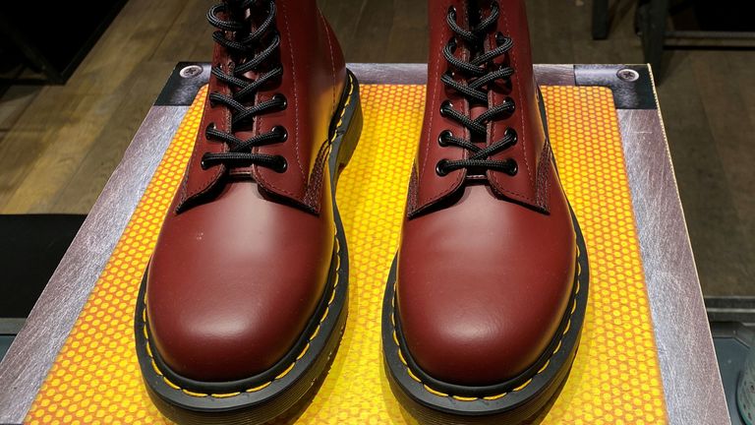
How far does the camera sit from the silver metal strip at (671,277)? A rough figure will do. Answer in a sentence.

The silver metal strip at (671,277) appears at a camera distance of 54 cm.

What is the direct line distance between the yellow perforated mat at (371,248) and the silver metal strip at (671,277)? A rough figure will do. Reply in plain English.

Straight-line distance, the yellow perforated mat at (371,248) to the silver metal strip at (671,277): 18 cm.

